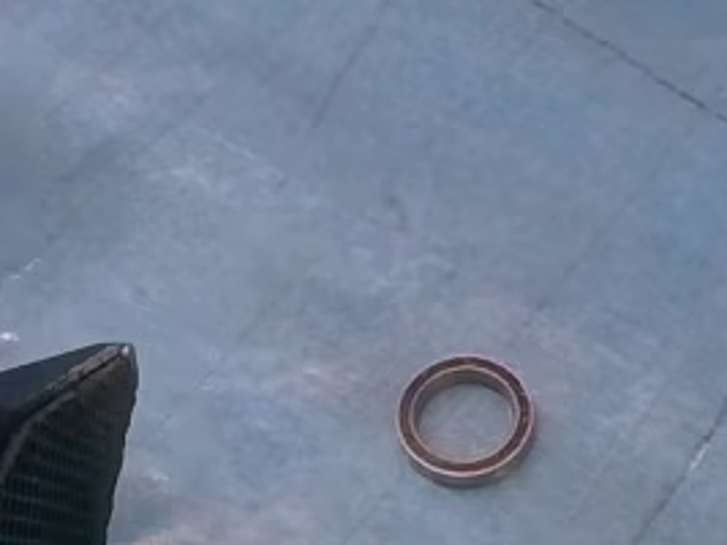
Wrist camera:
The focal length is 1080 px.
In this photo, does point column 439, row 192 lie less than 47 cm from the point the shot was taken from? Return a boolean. true
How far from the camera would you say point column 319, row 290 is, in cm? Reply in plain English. Point column 319, row 290 is at a depth of 18.9 cm.
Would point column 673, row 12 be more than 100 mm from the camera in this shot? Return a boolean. true
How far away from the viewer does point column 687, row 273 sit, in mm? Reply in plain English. The camera is separated from point column 687, row 273 by 180 mm.
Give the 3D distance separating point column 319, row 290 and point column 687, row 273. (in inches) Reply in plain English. distance from point column 319, row 290 to point column 687, row 273 is roughly 2.5 in
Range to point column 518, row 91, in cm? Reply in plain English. Along the camera's viewing axis, point column 518, row 91 is 21.2 cm out.
